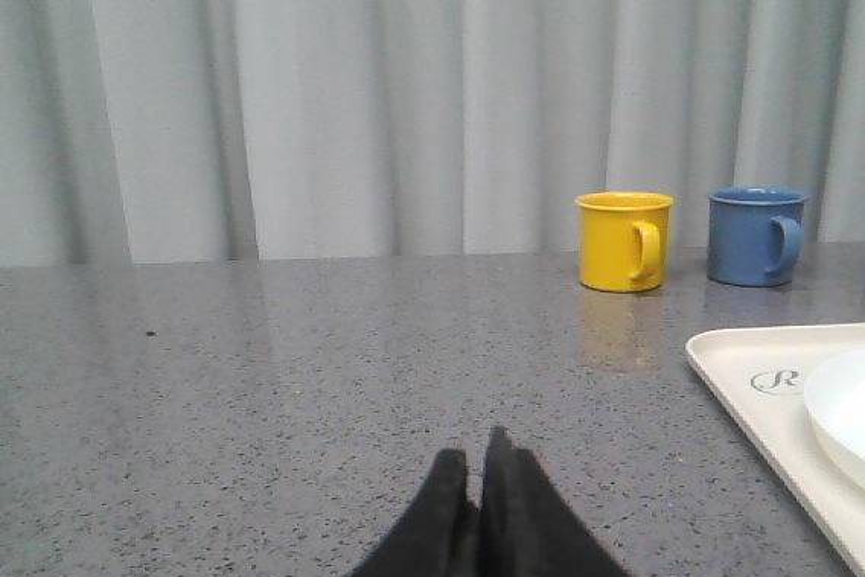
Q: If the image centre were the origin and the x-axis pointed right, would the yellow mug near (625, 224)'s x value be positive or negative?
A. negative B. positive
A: B
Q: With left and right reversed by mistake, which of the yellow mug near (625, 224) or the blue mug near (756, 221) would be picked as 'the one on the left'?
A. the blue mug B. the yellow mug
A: A
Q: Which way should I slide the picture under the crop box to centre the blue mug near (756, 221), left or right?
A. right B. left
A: B
